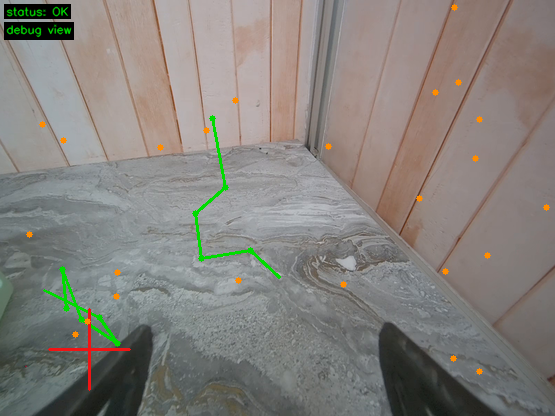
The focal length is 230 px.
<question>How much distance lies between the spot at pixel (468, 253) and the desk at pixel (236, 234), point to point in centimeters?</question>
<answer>26.2</answer>
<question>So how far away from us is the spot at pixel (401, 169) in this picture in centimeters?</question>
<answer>34.2</answer>
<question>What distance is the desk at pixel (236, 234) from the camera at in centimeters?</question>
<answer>28.4</answer>
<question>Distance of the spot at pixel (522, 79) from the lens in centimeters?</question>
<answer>20.9</answer>
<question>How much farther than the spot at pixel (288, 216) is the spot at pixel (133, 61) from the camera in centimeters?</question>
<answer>5.2</answer>
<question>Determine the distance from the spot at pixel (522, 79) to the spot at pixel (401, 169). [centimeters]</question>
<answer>14.6</answer>
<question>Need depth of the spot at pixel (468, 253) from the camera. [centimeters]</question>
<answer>26.7</answer>
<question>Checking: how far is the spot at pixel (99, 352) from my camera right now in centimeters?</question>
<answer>18.0</answer>
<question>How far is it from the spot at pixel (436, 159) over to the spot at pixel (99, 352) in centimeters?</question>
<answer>38.7</answer>
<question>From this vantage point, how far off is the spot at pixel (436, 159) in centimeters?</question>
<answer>28.9</answer>
